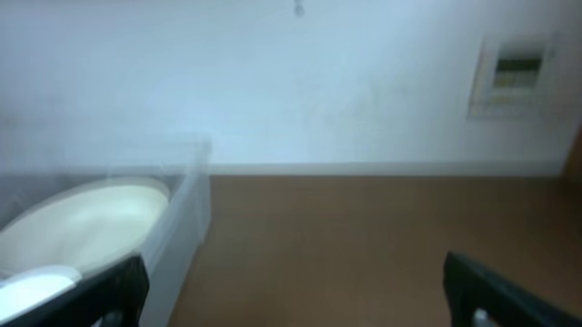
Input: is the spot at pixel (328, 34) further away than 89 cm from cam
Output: No
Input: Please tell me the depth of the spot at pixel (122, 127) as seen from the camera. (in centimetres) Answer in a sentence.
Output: The camera is separated from the spot at pixel (122, 127) by 65.2 cm.
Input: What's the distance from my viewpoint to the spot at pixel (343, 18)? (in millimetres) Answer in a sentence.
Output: Relative to the camera, the spot at pixel (343, 18) sits at a depth of 544 mm.
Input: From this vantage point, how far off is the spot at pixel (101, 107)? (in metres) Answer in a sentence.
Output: The spot at pixel (101, 107) is at a depth of 0.633 m.
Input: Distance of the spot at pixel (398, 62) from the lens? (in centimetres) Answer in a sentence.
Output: The spot at pixel (398, 62) has a depth from the camera of 57.4 cm.
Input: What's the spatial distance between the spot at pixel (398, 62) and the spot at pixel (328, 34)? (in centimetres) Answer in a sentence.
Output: The segment joining the spot at pixel (398, 62) and the spot at pixel (328, 34) has a length of 14.8 cm.
